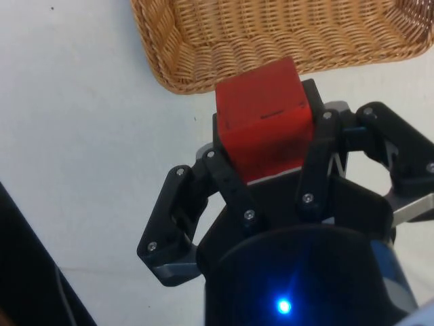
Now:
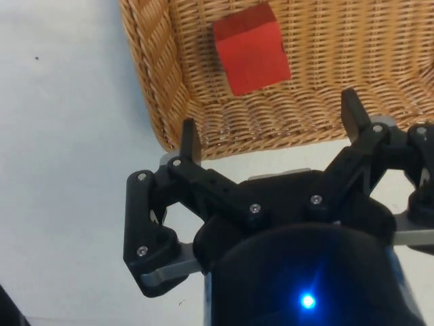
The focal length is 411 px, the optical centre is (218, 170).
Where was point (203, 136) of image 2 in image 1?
[194, 73]
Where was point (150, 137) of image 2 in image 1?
[151, 80]
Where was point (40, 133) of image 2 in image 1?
[56, 77]
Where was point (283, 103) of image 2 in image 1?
[263, 43]
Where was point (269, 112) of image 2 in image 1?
[251, 51]
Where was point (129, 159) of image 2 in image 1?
[133, 100]
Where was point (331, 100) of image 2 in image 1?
[305, 40]
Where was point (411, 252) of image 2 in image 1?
hidden
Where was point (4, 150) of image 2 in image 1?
[26, 93]
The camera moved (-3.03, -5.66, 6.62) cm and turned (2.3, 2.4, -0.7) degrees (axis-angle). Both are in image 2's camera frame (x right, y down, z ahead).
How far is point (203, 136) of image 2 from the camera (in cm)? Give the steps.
In image 1: (194, 73)
Lens distortion: small
Without the rotation = (194, 73) rotated by (-2.3, -2.4, 0.7) degrees = (178, 90)
Shift in y = 90 − 136 = -46 px
Pixels from centre = 90 − 170 = -80 px
Depth = (focal length × move down − pixels from centre × move ahead) / shift = (411 × (-5.66) − (-80) × 6.62) / (-46) = (-2326.26 − (-529.6)) / (-46) = -1796.66 / (-46) = 39.1 cm
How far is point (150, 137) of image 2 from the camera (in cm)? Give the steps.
In image 1: (151, 80)
Lens distortion: small
Without the rotation = (151, 80) rotated by (-2.3, -2.4, 0.7) degrees = (135, 96)
Shift in y = 96 − 137 = -41 px
Pixels from centre = 96 − 170 = -74 px
Depth = (focal length × move down − pixels from centre × move ahead) / shift = (411 × (-5.66) − (-74) × 6.62) / (-41) = (-2326.26 − (-489.88)) / (-41) = -1836.38 / (-41) = 44.8 cm
